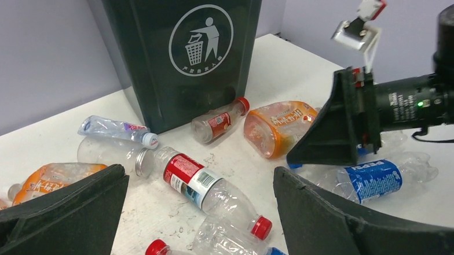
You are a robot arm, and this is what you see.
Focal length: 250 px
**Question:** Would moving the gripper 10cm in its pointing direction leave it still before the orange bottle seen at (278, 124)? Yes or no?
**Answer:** yes

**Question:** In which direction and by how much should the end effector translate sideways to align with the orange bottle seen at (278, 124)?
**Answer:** Approximately 14.4cm to the right.

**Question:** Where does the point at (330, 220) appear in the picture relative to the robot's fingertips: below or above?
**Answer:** The point at (330, 220) appears below the robot's fingertips in the picture.

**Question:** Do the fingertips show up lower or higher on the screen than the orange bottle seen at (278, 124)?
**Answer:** The fingertips are lower in the frame.

